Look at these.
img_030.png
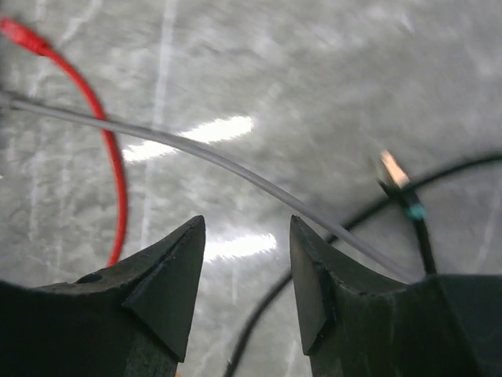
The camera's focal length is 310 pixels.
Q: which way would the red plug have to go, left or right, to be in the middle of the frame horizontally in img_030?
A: right
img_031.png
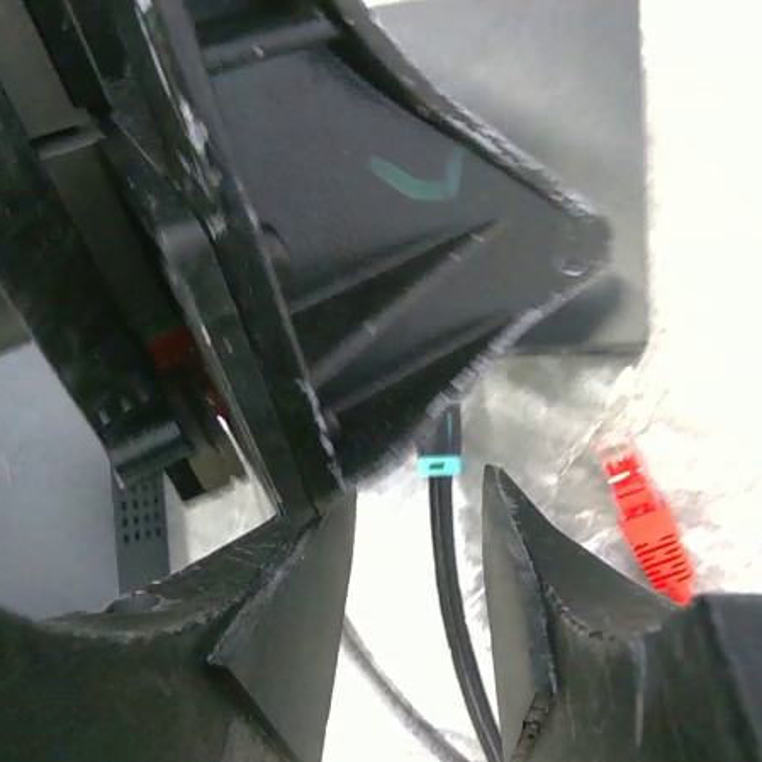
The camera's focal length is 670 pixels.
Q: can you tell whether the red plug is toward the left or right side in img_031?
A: right
